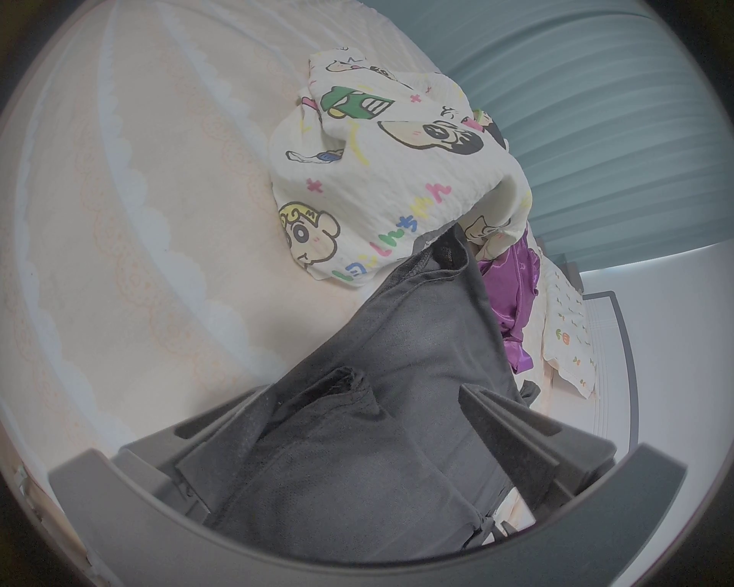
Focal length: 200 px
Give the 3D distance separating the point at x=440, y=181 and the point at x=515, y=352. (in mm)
316

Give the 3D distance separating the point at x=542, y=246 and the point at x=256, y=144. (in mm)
1670

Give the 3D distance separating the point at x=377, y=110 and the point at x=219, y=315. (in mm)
135

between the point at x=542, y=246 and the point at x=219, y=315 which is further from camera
point at x=542, y=246

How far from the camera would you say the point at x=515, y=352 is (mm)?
264

